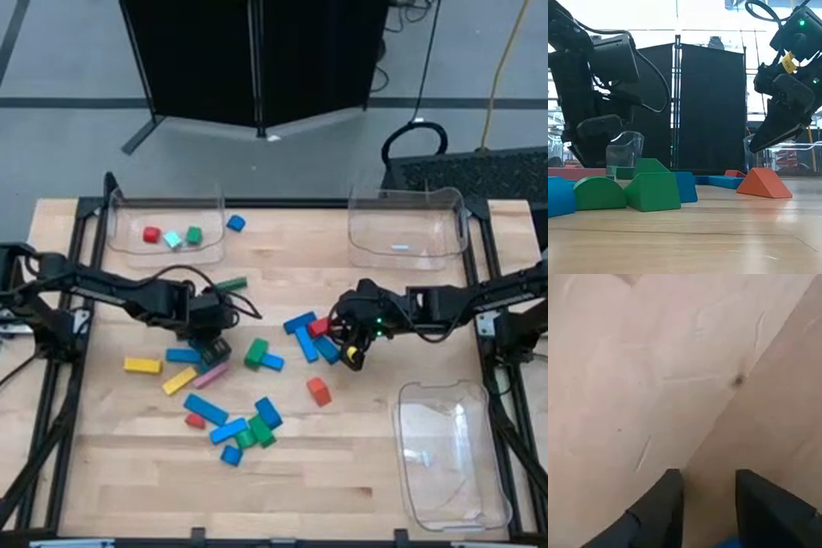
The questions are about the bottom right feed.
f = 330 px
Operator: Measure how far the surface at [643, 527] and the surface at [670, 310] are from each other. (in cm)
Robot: About 7 centimeters.
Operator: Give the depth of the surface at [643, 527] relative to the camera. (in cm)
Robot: About 7 centimeters.
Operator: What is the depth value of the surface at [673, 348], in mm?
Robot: About 109 millimeters.
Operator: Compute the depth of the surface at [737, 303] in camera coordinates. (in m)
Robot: About 0.11 meters.
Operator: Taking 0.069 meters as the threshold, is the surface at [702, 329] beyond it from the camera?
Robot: Yes.
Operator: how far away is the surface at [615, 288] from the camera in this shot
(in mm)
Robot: About 109 millimeters.
